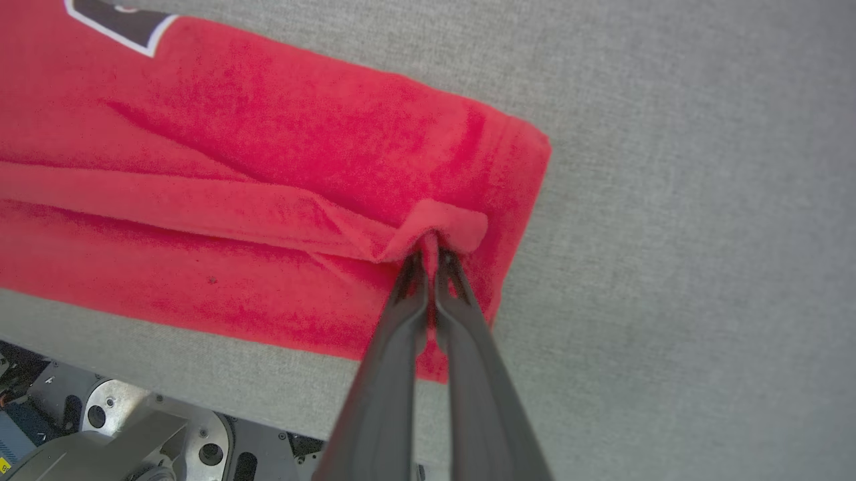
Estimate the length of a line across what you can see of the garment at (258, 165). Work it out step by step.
True size ~ 12.3 cm
Endpoints: (226, 335), (282, 45)
Size in the image = sqrt((282 - 226)**2 + (335 - 45)**2) = 295 px
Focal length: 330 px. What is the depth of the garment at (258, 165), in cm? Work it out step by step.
Depth = focal length * true size / size in the image = 330 * 12.3 / 295 = 13.8 cm
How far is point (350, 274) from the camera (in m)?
0.130
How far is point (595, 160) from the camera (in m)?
0.134
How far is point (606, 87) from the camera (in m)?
0.132
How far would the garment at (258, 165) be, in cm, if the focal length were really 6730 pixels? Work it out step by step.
Depth = focal length * true size / size in the image = 6730 * 12.3 / 295 = 280.6 cm
